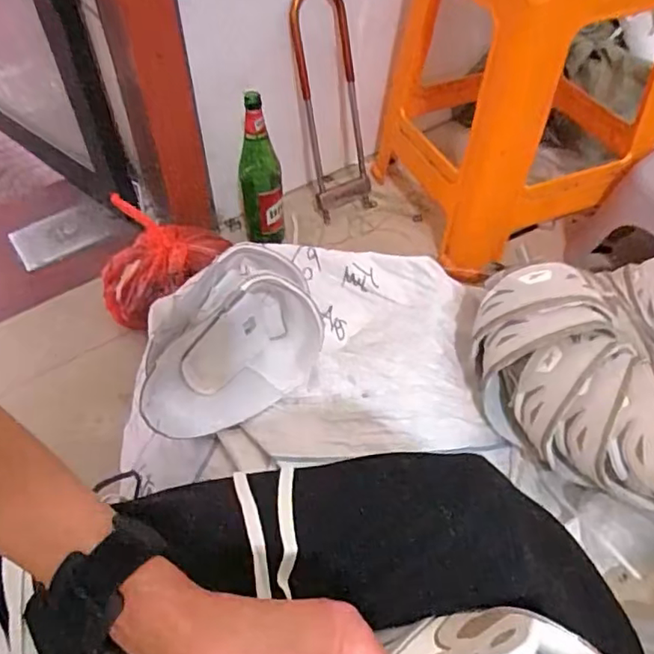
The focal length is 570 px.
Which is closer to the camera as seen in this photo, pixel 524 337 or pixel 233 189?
pixel 524 337

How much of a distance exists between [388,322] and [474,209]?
255mm

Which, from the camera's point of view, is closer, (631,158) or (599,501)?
(599,501)

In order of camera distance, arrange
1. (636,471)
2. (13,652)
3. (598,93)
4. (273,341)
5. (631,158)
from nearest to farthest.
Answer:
(13,652) < (636,471) < (273,341) < (631,158) < (598,93)

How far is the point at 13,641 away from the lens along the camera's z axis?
0.318 metres

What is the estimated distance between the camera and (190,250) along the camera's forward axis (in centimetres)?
86.4

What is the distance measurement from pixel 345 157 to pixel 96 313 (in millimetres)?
576

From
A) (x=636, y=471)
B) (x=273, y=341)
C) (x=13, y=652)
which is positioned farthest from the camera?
(x=273, y=341)

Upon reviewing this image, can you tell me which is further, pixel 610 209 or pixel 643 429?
pixel 610 209

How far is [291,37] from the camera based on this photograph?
3.069ft

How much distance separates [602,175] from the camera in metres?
0.919

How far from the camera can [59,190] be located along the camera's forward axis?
109.6 centimetres

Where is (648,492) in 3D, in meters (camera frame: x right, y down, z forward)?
(0.343, 0.177, 0.638)

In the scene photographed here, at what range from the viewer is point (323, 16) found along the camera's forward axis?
0.856 m

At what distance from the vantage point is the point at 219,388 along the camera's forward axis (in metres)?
0.685

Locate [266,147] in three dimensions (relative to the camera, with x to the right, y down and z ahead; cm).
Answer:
(-9.2, -26.8, 85.4)

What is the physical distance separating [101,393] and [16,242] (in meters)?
0.362

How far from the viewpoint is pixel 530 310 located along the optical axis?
67.9 centimetres

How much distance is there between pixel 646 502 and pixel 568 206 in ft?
1.533

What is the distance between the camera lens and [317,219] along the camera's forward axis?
1.069 meters

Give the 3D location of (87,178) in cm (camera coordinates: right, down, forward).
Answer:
(-45.0, -27.9, 105.0)

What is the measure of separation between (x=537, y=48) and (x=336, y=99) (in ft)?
1.262

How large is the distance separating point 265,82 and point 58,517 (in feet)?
3.158
